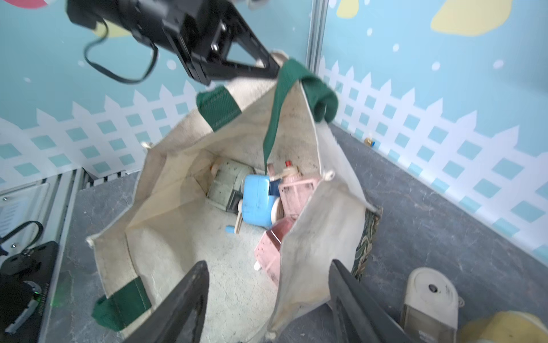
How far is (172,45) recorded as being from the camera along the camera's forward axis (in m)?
0.185

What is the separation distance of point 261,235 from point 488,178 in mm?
469

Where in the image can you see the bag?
(165, 192)

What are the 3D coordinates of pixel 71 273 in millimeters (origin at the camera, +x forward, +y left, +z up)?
(315, 327, -163)

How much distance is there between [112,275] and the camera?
0.211 m

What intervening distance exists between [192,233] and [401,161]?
0.547 m

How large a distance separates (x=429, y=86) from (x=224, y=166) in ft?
1.561

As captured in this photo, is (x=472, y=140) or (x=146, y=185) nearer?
(x=146, y=185)

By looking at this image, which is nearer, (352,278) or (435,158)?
(352,278)

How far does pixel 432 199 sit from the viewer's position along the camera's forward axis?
0.418 m

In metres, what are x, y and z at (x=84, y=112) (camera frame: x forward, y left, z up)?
(0.436, 0.423, 0.118)

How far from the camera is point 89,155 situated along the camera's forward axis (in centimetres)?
48.5

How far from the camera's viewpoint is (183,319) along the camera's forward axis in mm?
66

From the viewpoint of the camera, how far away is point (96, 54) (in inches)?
15.56

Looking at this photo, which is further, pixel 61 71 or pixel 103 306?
pixel 61 71

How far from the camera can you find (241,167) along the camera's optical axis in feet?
1.212

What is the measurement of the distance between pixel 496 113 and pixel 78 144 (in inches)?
34.84

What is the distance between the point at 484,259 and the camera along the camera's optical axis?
328 millimetres
